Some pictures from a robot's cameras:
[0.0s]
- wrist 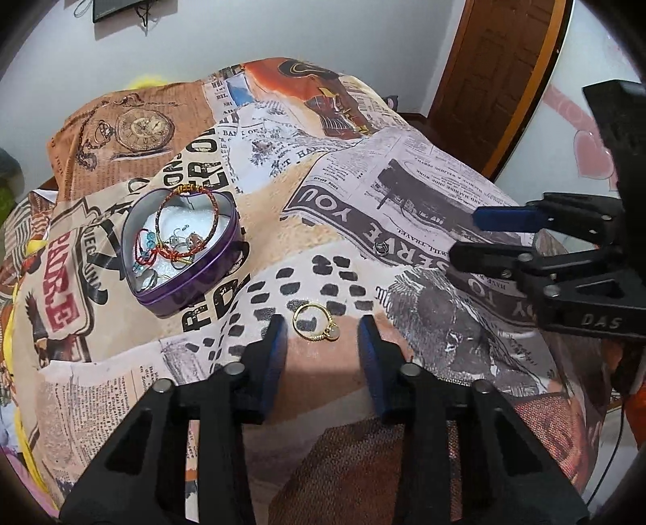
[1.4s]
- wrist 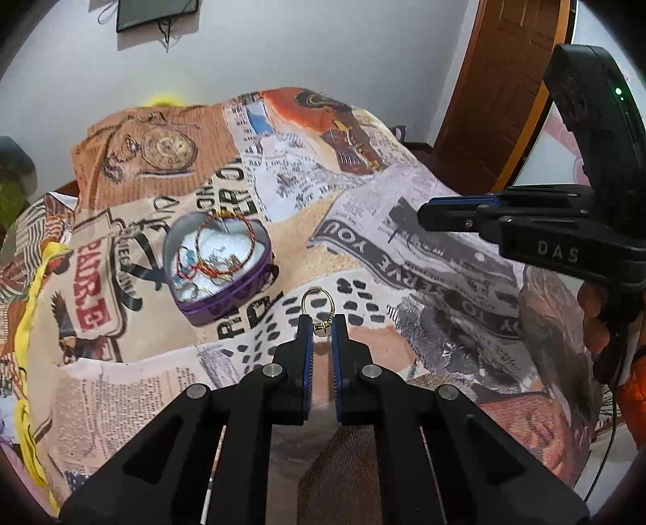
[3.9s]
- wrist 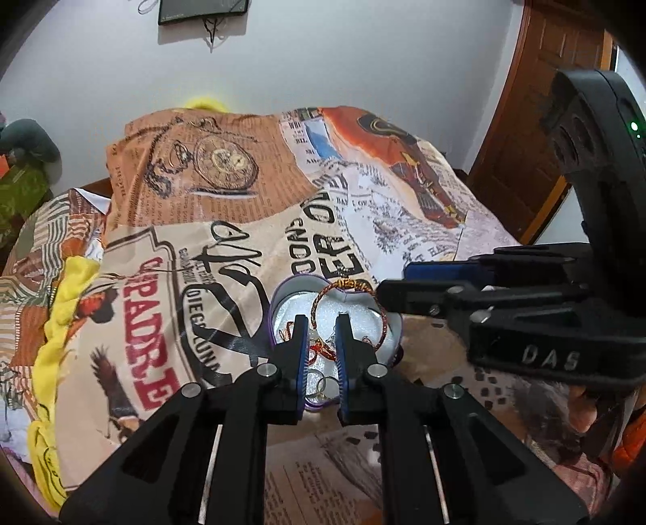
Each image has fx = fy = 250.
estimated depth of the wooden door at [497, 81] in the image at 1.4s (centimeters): 109.2
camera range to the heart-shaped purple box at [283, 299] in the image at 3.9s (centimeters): 18.7
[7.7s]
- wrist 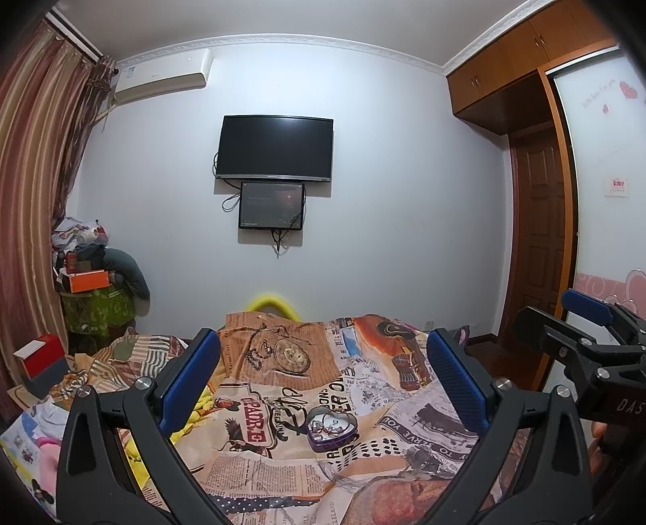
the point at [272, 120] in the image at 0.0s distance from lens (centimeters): 32.4
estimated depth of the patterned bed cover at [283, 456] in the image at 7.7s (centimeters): 33.6
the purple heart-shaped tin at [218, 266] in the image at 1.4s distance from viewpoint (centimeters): 19.4
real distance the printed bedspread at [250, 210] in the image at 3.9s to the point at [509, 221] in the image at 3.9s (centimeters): 191.8
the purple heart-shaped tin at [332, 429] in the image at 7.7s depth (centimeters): 39.3
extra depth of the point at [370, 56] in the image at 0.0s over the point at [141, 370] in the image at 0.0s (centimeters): 106.7
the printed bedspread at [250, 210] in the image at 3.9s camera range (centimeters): 38.8
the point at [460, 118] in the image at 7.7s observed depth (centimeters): 166.5
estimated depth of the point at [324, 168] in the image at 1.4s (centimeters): 37.6
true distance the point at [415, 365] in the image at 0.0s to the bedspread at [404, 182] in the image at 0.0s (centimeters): 20.0
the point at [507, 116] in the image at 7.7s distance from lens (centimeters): 135.4
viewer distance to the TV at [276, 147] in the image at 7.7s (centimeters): 141.5
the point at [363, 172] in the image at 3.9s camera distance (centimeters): 37.4
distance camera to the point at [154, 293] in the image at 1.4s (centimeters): 19.1
